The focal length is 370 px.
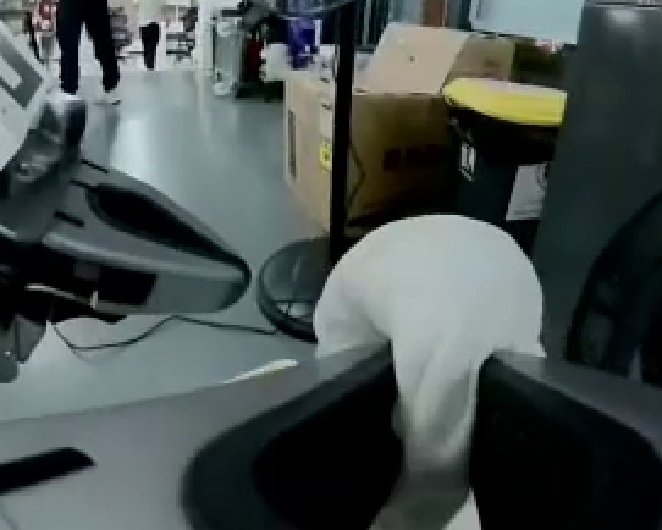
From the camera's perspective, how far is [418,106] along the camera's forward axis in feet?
3.43

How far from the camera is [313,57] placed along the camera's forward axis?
4.828 feet

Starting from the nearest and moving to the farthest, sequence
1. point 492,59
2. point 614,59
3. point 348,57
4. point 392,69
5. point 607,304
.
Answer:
point 614,59 → point 607,304 → point 348,57 → point 492,59 → point 392,69

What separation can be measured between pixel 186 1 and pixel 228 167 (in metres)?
5.17

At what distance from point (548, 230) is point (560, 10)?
1360 mm

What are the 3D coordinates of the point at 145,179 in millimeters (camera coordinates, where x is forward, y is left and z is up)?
(1585, 817, 333)

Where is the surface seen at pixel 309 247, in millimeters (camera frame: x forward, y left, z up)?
(1117, 65, 49)

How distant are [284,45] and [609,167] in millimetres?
3044

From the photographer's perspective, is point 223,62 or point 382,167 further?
point 223,62

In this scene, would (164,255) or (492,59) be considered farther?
(492,59)

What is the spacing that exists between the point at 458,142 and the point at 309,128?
1.619ft

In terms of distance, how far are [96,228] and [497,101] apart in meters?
0.79

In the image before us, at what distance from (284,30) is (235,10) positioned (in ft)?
3.44

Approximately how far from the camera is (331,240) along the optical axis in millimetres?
962

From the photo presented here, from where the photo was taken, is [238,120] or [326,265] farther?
[238,120]

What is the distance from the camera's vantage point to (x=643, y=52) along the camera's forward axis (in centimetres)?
14.9

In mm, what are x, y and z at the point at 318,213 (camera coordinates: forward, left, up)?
(1267, 44, 171)

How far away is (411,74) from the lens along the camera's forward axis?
1158mm

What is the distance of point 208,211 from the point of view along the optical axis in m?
1.38

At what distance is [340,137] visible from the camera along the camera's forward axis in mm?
797

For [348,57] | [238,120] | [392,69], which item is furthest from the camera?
[238,120]

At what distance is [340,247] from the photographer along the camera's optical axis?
968 millimetres

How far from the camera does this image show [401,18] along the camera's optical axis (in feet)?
6.25
